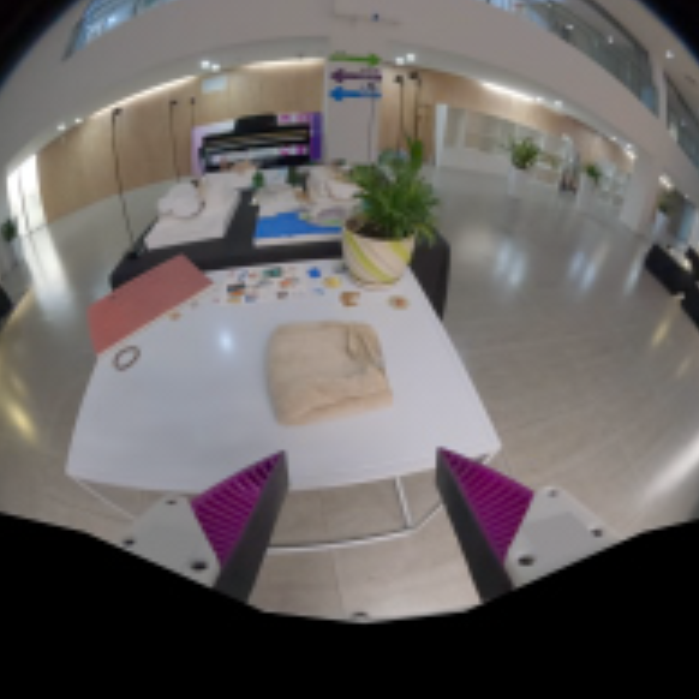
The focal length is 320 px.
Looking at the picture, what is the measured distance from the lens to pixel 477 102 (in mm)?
4232

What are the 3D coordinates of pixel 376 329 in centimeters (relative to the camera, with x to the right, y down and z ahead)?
(5.7, -4.2, 67.0)

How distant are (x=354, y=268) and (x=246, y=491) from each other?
2.187 feet

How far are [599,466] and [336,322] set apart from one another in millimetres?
1659

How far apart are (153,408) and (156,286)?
1.373 feet

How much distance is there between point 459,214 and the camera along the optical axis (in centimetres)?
344.5

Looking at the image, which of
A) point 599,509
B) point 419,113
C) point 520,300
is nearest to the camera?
point 599,509

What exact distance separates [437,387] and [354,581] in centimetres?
89.1

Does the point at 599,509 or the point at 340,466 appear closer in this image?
the point at 340,466

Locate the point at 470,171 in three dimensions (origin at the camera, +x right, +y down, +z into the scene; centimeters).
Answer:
(239.4, -357.3, 526.2)

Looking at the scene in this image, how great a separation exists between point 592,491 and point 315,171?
2208 millimetres

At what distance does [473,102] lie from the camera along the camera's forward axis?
4237 mm

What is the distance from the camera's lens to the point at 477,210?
11.758 feet

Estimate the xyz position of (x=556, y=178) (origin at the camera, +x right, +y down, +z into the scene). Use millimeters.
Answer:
(4747, -3924, 5267)

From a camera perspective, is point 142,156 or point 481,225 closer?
point 481,225

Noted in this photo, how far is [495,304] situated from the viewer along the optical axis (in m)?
2.163

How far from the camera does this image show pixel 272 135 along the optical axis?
3.069m

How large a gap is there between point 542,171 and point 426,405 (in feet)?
24.326

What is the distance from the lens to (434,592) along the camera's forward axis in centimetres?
88.6

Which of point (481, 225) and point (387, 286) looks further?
point (481, 225)

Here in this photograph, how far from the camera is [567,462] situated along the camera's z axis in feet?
4.114

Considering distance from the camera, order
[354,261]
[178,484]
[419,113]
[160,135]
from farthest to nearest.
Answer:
1. [419,113]
2. [160,135]
3. [354,261]
4. [178,484]

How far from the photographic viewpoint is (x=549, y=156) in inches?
192.60
